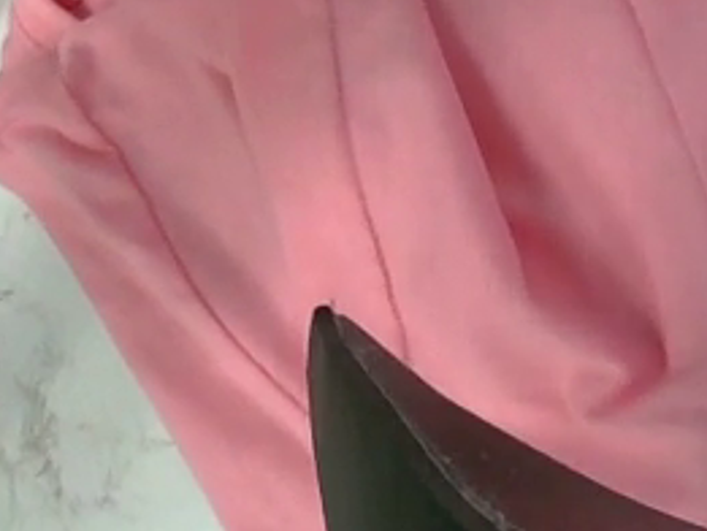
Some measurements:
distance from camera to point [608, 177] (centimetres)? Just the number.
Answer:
20.4
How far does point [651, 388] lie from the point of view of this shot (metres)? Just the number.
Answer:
0.204
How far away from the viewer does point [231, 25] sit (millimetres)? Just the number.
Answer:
230
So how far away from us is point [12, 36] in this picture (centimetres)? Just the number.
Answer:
30.4
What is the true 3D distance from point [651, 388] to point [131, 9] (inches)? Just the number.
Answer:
6.2
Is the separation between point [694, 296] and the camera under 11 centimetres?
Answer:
nope
